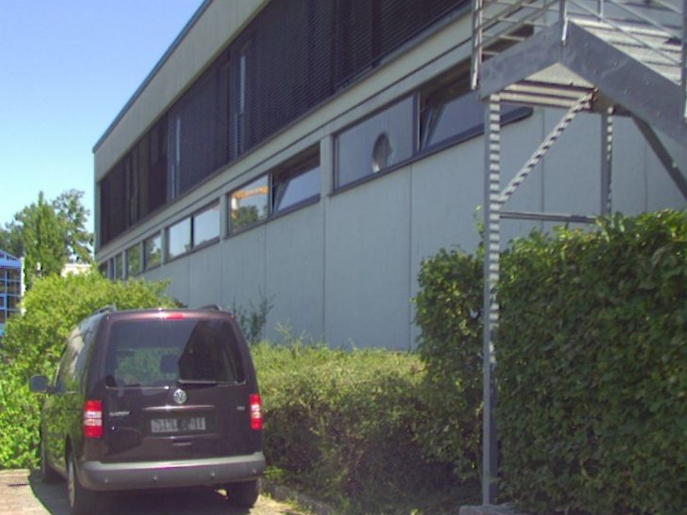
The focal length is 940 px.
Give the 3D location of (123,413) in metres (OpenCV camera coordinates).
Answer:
(-1.83, 1.25, 7.56)

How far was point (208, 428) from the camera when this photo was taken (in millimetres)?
7918

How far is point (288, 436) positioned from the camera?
30.3ft

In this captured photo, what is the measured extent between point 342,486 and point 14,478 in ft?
16.5

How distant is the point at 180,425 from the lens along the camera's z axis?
7806 millimetres

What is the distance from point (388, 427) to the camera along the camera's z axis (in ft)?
26.1

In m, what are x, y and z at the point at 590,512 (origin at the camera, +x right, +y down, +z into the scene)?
(1.47, 1.49, 5.66)

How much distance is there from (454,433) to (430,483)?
0.97m

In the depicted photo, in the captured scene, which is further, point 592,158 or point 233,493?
point 592,158

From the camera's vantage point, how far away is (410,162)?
42.0 feet

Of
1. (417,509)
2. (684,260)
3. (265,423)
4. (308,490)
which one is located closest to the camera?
(684,260)

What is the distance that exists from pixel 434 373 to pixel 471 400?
187 centimetres

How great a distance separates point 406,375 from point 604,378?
10.7ft

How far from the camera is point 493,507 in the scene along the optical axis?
723cm

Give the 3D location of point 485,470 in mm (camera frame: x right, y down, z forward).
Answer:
(1075, 1579, 7154)

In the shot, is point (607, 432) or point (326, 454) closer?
point (607, 432)

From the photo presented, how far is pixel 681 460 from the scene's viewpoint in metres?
5.36

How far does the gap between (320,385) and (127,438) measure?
1.93 metres

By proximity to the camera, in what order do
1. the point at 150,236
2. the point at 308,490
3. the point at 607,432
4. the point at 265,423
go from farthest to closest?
the point at 150,236, the point at 308,490, the point at 265,423, the point at 607,432

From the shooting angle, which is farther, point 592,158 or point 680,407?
point 592,158

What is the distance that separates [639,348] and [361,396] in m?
3.28

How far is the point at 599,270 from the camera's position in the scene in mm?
5634

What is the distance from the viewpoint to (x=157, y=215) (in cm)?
2747
